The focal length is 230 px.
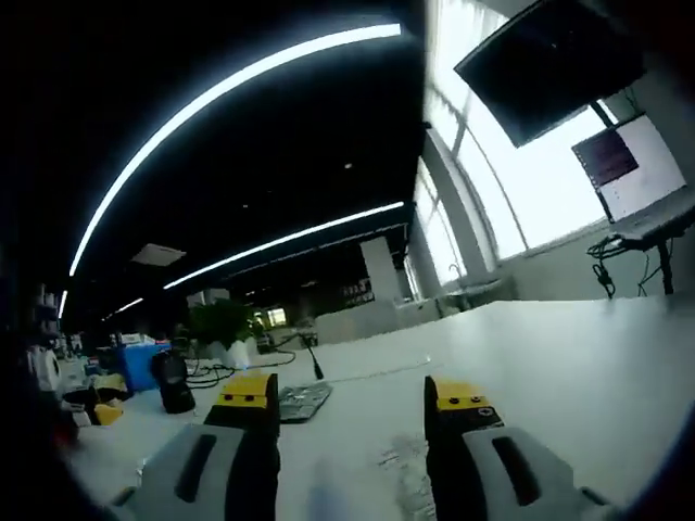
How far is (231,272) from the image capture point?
15.024 ft

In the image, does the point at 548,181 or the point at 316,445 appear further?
the point at 548,181

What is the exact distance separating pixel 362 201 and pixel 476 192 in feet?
7.717

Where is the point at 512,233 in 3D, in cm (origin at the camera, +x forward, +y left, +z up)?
(145.8, -113.6, 25.8)

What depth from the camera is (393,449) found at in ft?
0.580

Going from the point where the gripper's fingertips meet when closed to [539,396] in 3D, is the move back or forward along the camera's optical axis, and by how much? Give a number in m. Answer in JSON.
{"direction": "forward", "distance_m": 0.039}

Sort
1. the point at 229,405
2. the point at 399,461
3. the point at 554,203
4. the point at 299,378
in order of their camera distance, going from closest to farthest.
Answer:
the point at 229,405 < the point at 399,461 < the point at 299,378 < the point at 554,203

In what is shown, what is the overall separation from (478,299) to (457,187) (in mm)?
1121

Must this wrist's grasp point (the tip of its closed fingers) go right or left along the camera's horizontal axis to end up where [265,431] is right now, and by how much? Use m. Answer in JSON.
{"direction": "left", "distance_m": 0.043}

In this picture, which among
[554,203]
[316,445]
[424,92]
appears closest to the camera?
[316,445]

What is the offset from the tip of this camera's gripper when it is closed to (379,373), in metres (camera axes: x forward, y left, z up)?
(0.329, -0.028, -0.172)

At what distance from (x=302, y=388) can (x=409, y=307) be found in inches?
104.05

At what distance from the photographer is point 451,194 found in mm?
2236

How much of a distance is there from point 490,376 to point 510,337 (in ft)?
0.591

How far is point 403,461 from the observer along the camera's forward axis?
0.152 metres

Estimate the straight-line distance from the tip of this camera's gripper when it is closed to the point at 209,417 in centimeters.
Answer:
9.7

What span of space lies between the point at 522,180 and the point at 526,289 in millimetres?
773

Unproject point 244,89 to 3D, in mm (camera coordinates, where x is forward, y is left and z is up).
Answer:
(1384, 1035, 1590)

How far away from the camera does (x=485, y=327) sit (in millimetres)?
564

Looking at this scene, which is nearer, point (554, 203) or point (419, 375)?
point (419, 375)

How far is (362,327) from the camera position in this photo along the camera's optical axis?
116.0 centimetres

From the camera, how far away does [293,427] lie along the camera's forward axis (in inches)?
10.37

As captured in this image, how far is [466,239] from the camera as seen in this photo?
219.8cm

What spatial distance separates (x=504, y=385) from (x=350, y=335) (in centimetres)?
98.3

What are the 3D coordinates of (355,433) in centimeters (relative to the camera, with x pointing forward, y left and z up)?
(22.9, 0.7, -20.2)

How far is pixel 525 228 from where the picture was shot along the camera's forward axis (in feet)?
4.177
